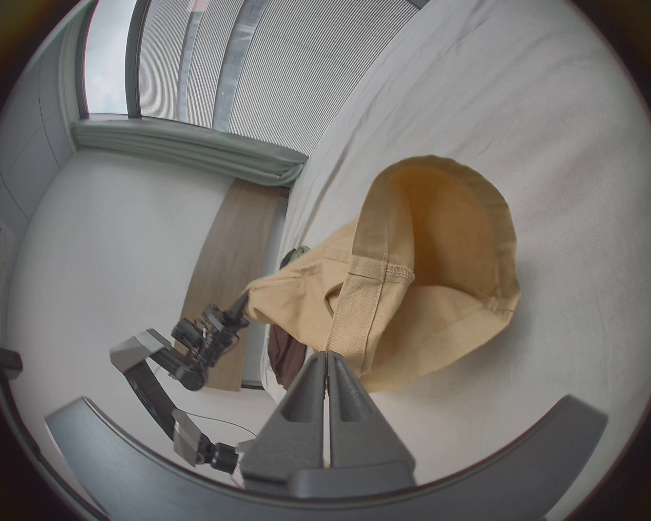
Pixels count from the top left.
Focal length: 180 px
1. Estimate depth: pixel (252, 239). Report lengths in metres. Digits only.
1.123
2. How far do you reckon pixel (380, 137) is from pixel (288, 108)? Report lengths in metres. Digits only.
0.994
3. how far away is pixel (223, 182) from the camera in this shot
Report lengths in metres. Digits only.
1.232
4. How far away does pixel (288, 108) sit from the point where this was shot? Report lengths in metres. Digits only.
0.925
5. Need the farther of pixel (296, 369) and pixel (274, 215) from the camera.
pixel (274, 215)
6. Let me know the depth of pixel (444, 116). Report lengths in metres. Digits only.
0.195
7. What's the depth to pixel (380, 137)? Report lengths in metres. Digits only.
0.359
8. Between pixel (223, 182) and pixel (274, 215), how far is it? Report lengths in metres. Digits only.
0.523
